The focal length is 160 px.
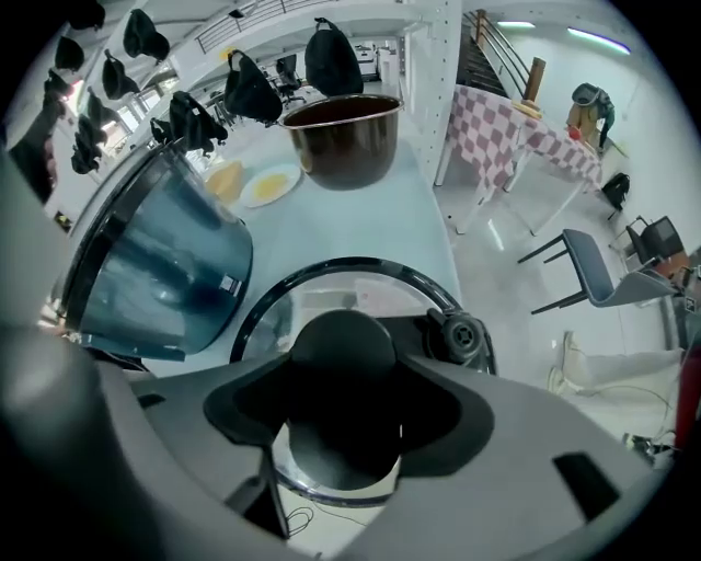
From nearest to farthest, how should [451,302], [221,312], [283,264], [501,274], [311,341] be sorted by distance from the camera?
[311,341], [451,302], [221,312], [283,264], [501,274]

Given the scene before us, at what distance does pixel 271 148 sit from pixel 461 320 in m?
0.681

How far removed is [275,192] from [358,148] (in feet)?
0.653

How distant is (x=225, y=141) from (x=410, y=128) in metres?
0.736

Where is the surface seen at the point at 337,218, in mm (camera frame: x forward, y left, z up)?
(261, 18, 94)

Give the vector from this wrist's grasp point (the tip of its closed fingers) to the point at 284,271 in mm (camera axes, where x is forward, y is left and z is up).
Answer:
(123, 87, 60)

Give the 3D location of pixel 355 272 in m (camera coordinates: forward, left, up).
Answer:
(0.155, -0.006, 0.003)

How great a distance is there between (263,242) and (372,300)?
21.4 cm

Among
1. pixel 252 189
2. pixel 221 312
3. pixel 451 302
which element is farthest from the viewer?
pixel 252 189

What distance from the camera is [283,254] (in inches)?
9.54

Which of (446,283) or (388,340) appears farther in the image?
(446,283)

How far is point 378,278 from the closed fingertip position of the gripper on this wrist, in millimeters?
75

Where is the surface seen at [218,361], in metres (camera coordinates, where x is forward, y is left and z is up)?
(0.184, 0.187, -0.122)

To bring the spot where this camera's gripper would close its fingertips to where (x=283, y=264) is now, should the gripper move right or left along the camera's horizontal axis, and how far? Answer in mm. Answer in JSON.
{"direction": "left", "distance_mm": 91}

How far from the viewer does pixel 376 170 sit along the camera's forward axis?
0.258 m

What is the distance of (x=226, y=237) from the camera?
6.79 inches

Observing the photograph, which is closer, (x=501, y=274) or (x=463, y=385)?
(x=463, y=385)

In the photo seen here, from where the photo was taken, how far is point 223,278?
0.543ft

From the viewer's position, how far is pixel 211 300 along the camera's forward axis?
0.153 metres

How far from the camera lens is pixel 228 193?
0.326 metres

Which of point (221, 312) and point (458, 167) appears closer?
point (221, 312)

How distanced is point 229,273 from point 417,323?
0.210 metres

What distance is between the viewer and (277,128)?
0.564 metres

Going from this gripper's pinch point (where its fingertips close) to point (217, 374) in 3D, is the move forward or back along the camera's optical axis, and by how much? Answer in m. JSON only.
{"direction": "back", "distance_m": 0.048}

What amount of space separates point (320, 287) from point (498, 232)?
138.9cm

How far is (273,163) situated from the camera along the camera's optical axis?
0.381 meters

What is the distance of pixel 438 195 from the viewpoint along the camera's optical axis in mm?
1109
